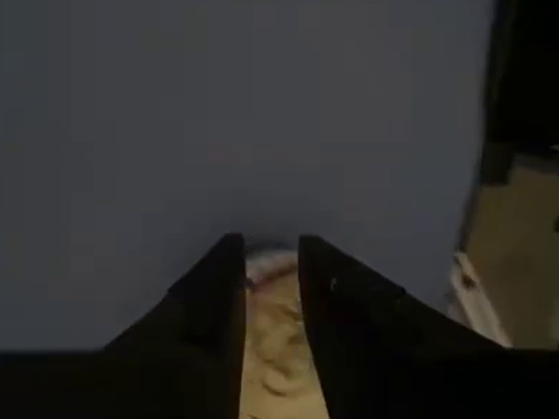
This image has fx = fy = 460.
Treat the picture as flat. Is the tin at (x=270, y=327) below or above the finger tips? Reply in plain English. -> The tin at (x=270, y=327) appears below the finger tips in the picture.
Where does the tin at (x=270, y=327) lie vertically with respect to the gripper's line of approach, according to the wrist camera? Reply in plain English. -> In the eye-in-hand camera, the up/down gap between the gripper's aim and the tin at (x=270, y=327) is 2.5 inches down.
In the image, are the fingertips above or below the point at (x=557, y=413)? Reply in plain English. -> The fingertips appear above the point at (x=557, y=413) in the image.
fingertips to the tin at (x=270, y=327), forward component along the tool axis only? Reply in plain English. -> The forward distance from the fingertips along the approach axis to the tin at (x=270, y=327) is 2.1 inches.
